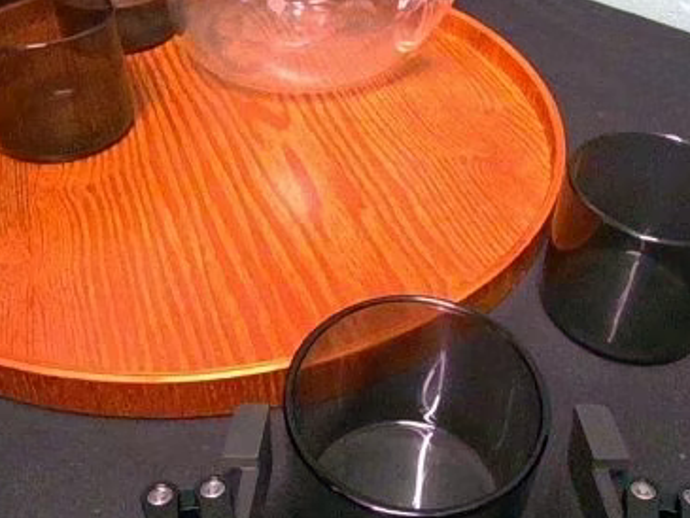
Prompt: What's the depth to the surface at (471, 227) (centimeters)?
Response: It's about 31.4 centimeters away.

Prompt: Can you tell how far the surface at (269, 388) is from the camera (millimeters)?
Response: Close to 245 millimeters.

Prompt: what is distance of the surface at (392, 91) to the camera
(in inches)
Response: Depth: 15.6 inches.

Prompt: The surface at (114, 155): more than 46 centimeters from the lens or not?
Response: No

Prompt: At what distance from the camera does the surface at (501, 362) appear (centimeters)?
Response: Estimated at 19.2 centimeters.

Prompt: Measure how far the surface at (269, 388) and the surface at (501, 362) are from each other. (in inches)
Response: About 3.3 inches.

